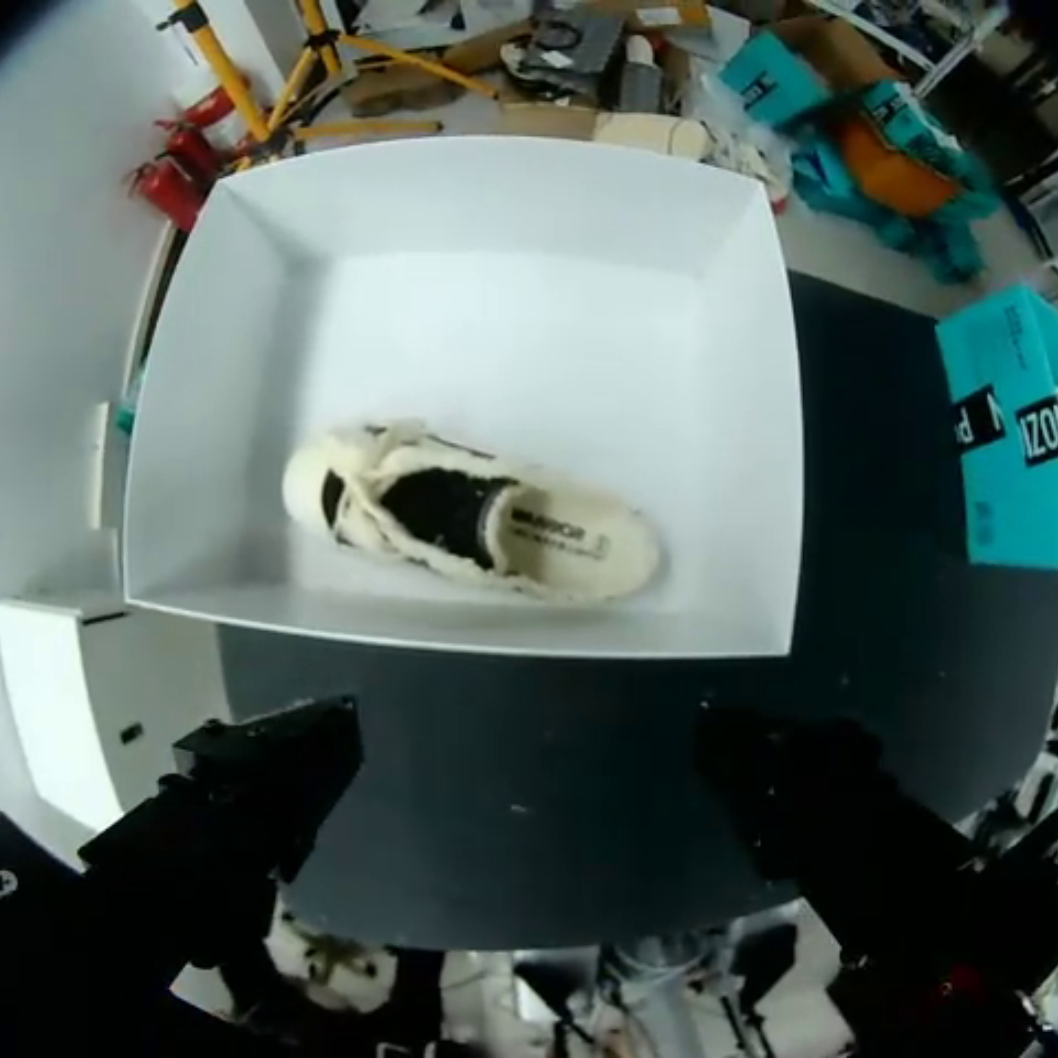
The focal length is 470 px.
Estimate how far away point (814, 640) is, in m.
0.350
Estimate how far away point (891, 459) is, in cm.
35.0
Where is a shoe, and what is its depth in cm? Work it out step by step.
Location: (402, 494)
Endpoints: (452, 577), (491, 455)
Size in pixels = √((491 − 452)² + (577 − 455)²) = 128 px
Physical size ≈ 7.8 cm
Depth = focal length × physical size / size in pixels = 470 × 7.8 / 128 = 28.6 cm
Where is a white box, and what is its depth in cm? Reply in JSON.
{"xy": [563, 303], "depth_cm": 34.1}
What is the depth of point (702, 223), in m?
0.263
